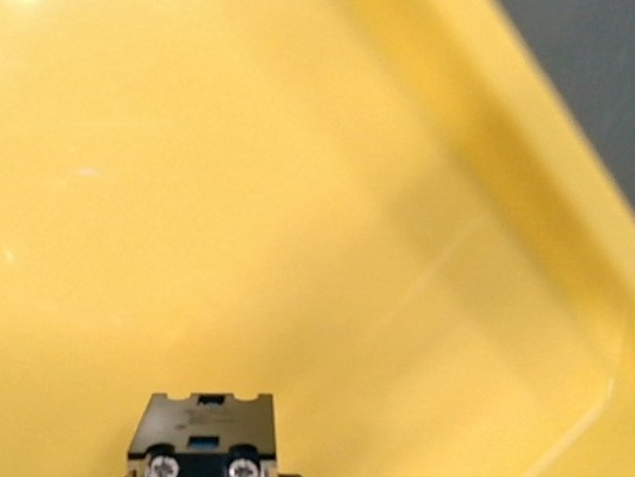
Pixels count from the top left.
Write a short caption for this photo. A wrist camera's view of a smooth yellow surface with a raised edge, with part of a gripper at the bottom.
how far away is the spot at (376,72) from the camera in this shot approximately 214 mm
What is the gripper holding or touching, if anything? The gripper does not appear to be holding anything.
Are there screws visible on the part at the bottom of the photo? Yes, two screws.
